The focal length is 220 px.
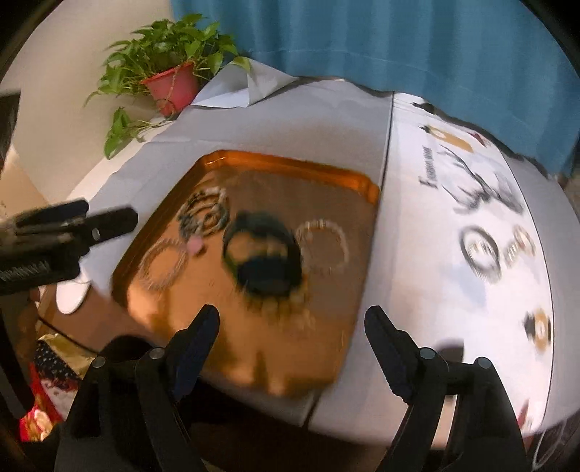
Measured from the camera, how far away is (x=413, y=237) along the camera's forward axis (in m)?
0.215

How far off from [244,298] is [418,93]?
0.647m

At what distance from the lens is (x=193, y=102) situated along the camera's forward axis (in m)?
0.455

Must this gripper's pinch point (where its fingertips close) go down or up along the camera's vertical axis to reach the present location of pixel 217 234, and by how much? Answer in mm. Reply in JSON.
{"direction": "up", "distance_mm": 49}

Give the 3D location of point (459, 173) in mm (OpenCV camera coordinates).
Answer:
(280, -119, 278)

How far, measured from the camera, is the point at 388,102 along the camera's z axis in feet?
1.454

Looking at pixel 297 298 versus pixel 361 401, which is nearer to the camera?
pixel 361 401

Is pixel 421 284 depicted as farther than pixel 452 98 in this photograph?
No

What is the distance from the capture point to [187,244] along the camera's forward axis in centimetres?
22.5

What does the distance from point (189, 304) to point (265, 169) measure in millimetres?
198

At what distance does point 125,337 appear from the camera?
17.0 cm

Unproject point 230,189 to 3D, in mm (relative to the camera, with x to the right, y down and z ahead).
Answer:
(-77, -72, 274)

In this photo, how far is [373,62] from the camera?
1.257ft

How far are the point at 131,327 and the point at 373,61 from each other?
2.233ft

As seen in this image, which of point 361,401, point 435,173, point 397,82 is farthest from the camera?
point 397,82

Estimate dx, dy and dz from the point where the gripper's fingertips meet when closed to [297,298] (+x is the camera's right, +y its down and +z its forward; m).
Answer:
(0.005, 0.009, 0.057)

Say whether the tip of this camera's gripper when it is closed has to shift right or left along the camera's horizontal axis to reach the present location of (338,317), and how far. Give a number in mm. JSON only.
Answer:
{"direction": "right", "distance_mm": 38}

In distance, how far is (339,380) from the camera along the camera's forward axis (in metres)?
0.147

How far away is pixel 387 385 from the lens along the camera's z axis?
0.456ft

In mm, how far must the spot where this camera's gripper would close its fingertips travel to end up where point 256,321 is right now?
64

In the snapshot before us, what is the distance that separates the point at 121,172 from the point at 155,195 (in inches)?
7.01

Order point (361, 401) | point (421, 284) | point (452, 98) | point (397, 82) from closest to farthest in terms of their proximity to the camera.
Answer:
1. point (361, 401)
2. point (421, 284)
3. point (452, 98)
4. point (397, 82)

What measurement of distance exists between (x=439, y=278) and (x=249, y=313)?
185mm

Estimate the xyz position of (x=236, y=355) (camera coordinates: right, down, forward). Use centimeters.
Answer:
(-4.4, 8.9, 16.3)

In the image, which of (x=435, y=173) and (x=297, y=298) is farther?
(x=435, y=173)

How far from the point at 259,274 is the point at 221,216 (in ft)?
0.325

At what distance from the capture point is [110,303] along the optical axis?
192mm
